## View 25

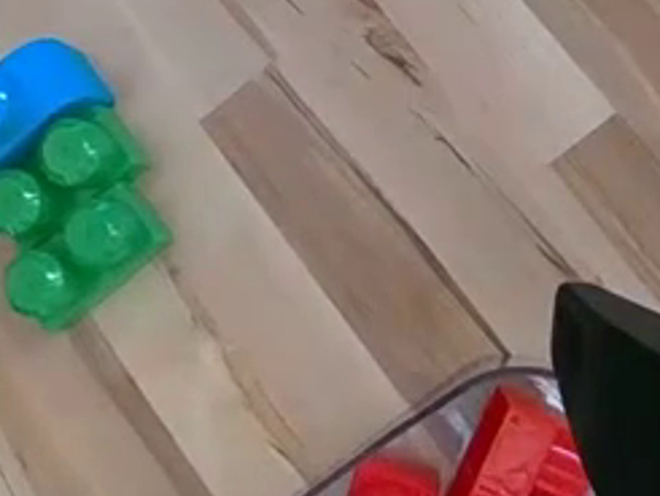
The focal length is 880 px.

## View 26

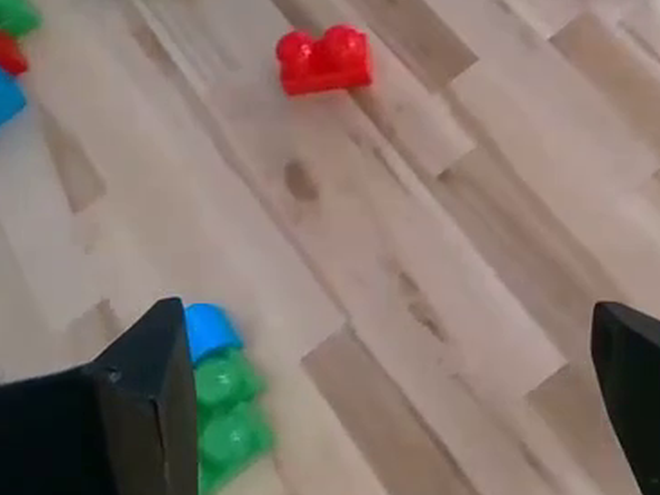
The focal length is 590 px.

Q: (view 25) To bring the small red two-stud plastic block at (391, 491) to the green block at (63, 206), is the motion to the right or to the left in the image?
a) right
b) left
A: b) left
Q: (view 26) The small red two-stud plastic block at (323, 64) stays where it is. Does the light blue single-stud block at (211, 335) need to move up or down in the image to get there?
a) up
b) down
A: a) up
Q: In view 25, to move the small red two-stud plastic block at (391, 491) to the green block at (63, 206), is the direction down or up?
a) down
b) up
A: b) up
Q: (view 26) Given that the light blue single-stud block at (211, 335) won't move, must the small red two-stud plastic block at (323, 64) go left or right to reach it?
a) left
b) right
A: a) left
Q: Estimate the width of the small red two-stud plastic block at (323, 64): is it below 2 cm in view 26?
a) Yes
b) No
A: b) No
